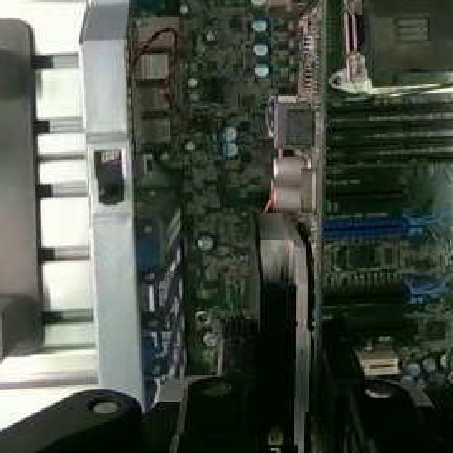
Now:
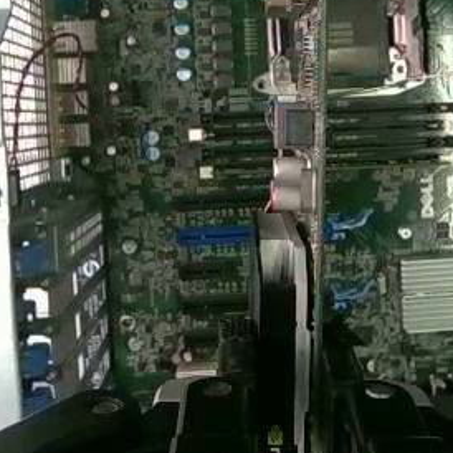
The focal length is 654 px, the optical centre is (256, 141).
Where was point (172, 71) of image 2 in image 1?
[249, 68]
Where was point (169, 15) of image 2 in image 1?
[246, 12]
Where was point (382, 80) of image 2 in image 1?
out of view
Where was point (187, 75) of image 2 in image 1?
[265, 71]
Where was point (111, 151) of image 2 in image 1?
[190, 146]
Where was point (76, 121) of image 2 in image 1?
[157, 117]
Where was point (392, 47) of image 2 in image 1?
out of view
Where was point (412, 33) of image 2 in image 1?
out of view
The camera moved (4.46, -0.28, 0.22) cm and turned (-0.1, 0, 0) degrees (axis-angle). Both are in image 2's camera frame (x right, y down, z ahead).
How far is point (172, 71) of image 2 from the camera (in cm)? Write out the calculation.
Same point in image 1: (249, 68)
Lens distortion: small
Without the rotation = (249, 68) rotated by (0.1, 0, 0) degrees = (249, 67)
Disparity in x = 249 - 172 = 77 px
Pixels from centre = 249 - 256 = -7 px
Depth = (focal length * move right - pixels from centre * move ahead) / disparity = (654 * 4.46 - (-7) * 0.22) / 77 = (2916.84 - (-1.54)) / 77 = 2918.38 / 77 = 37.9 cm
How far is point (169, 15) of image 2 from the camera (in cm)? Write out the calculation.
Same point in image 1: (246, 12)
Lens distortion: small
Without the rotation = (246, 12) rotated by (0.1, 0, 0) degrees = (246, 11)
Disparity in x = 246 - 169 = 77 px
Pixels from centre = 246 - 256 = -10 px
Depth = (focal length * move right - pixels from centre * move ahead) / disparity = (654 * 4.46 - (-10) * 0.22) / 77 = (2916.84 - (-2.2)) / 77 = 2919.04 / 77 = 37.9 cm
